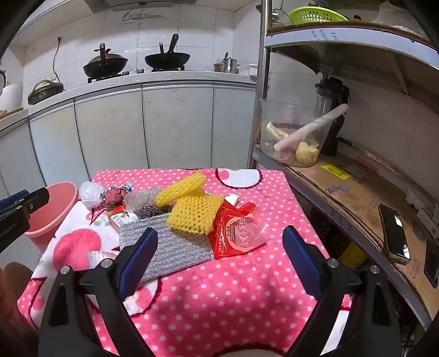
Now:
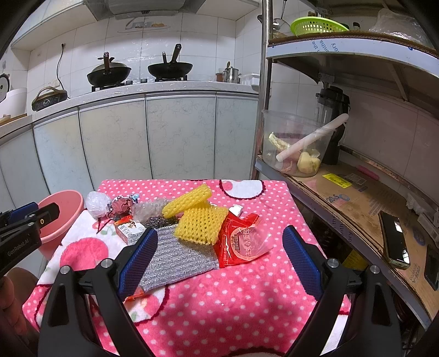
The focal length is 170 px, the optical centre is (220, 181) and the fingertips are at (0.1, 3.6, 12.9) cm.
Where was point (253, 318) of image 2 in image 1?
[249, 313]
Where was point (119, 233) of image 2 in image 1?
[112, 223]
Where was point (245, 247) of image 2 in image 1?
[241, 237]
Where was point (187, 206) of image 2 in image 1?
[180, 194]
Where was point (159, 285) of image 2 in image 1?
[151, 277]
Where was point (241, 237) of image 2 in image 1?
[237, 226]
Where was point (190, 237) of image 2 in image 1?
[183, 226]
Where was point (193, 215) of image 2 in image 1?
[186, 203]
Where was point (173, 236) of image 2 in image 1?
[166, 225]
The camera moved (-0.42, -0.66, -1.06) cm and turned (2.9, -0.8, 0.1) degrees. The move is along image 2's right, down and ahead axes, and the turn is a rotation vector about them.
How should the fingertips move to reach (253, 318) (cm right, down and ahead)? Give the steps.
Match in image 1: (249, 313)
Lens distortion: too large to triangulate
Depth by eye ≈ 15.8 cm
Right of the camera ≈ 4.2 cm
Down from the camera ≈ 17.4 cm
From the fingertips = (right, down, depth) - fingertips = (4.2, 17.4, 15.8) - (0.1, 3.6, 12.9) = (4.1, 13.8, 2.9) cm
Between the fingers? no
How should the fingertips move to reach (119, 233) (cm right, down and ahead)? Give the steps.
Match in image 1: (112, 223)
Lens distortion: too large to triangulate
Depth by eye ≈ 25.7 cm
Right of the camera ≈ -18.1 cm
Down from the camera ≈ 9.4 cm
From the fingertips = (right, down, depth) - fingertips = (-18.1, 9.4, 25.7) - (0.1, 3.6, 12.9) = (-18.2, 5.8, 12.8) cm
Between the fingers? no
